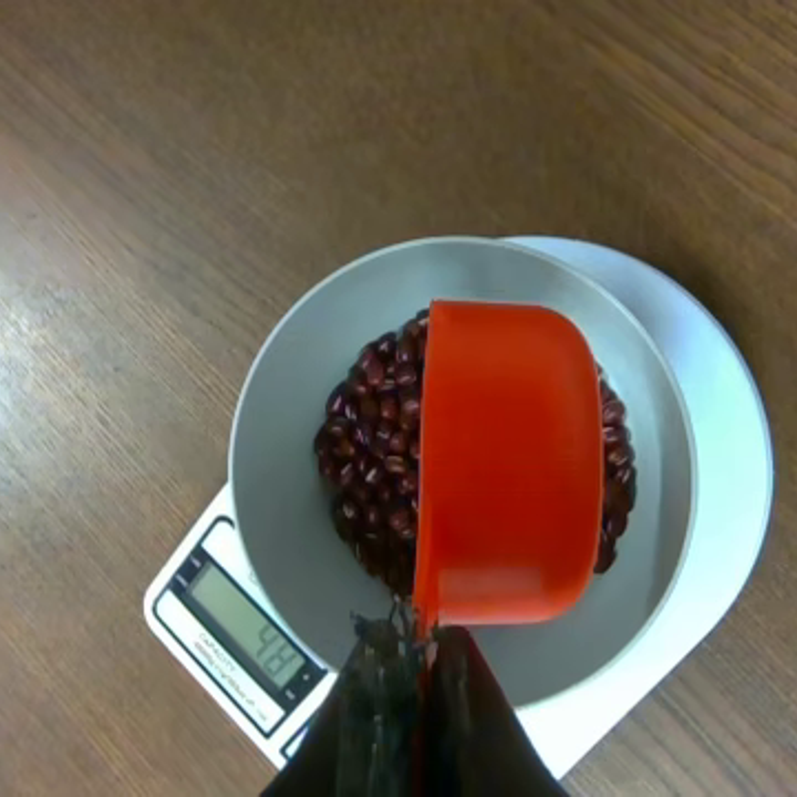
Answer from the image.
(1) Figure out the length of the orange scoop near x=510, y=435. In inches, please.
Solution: 2.1 inches.
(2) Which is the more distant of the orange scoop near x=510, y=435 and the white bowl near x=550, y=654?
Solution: The white bowl.
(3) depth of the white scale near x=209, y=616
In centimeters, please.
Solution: 27.0 centimeters.
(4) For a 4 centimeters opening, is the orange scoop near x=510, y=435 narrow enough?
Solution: Yes.
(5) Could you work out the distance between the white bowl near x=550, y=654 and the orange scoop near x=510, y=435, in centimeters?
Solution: 9.9 centimeters.
